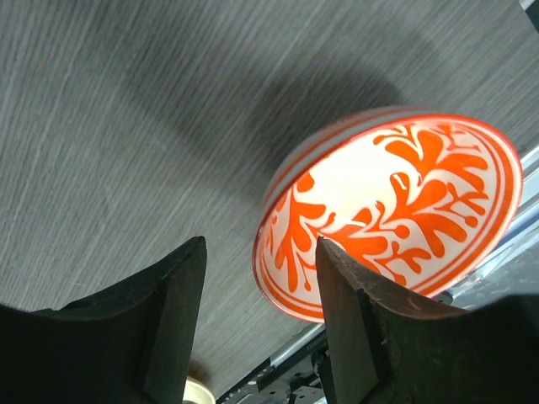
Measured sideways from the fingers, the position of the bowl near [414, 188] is 80 mm to the right.
